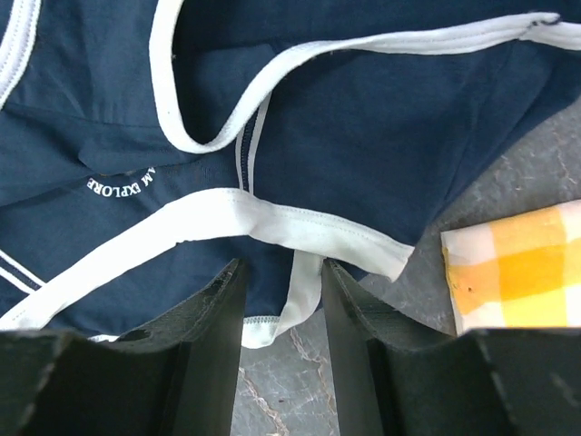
So how far away from us is the underwear located at 363,136 in this picture?
(A) 0.131 m
(B) 0.075 m
=> A
Is the spot at pixel 142,244 less than 0.09 m away from where the picture was taken?
(A) No
(B) Yes
=> A
Tell me how far into the scene the spot at pixel 335,307 sits, measured from the camera.
(A) 0.051 m
(B) 0.108 m
=> B
Is the spot at pixel 526,263 nearer to the camera than the spot at pixel 146,343, or the other way round?
(A) the spot at pixel 146,343
(B) the spot at pixel 526,263
=> A
